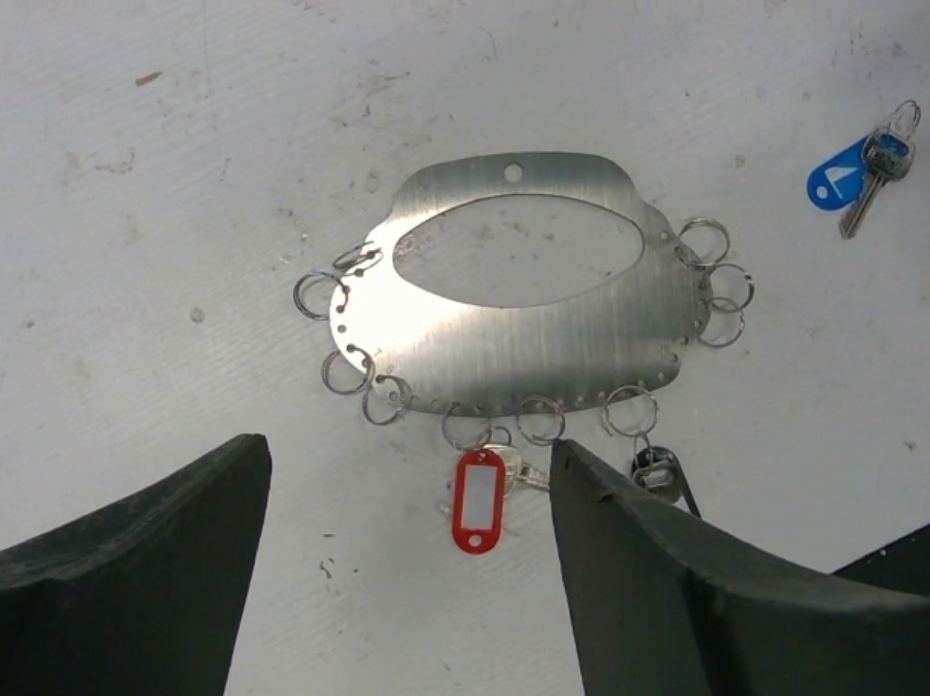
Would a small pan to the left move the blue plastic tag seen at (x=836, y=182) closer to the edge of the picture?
yes
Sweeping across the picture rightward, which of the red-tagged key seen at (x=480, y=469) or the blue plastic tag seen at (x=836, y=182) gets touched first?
the red-tagged key
